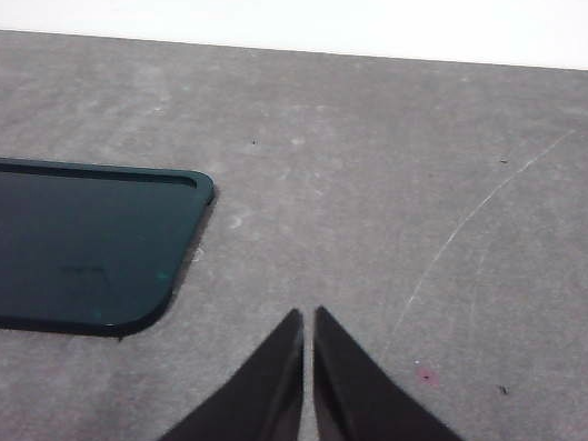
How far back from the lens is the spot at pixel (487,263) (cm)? about 32.5 centimeters
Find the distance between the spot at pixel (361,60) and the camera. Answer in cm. about 66.5 centimeters
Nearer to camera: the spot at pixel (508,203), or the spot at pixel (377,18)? the spot at pixel (508,203)
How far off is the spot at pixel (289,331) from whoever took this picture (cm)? about 10.8 centimeters
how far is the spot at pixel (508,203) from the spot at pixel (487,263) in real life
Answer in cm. about 8.5 centimeters
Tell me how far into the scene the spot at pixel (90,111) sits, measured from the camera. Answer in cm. about 49.7 centimeters
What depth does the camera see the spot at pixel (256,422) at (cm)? about 7.6 centimeters
